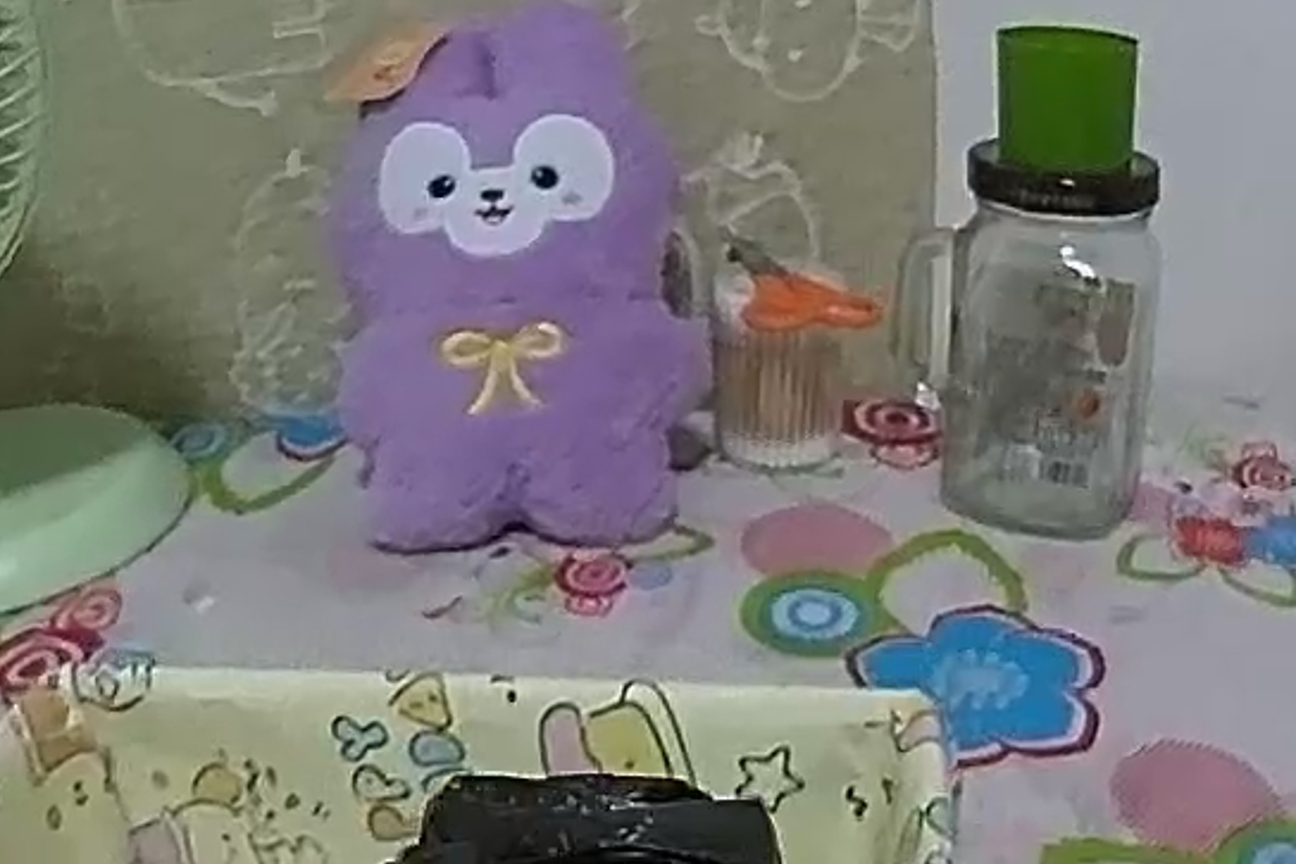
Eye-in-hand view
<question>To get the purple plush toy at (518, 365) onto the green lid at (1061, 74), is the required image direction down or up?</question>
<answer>up</answer>
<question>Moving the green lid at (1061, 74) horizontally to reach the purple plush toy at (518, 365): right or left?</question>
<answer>left</answer>
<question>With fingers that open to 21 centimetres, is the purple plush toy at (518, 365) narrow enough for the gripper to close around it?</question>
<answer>yes</answer>
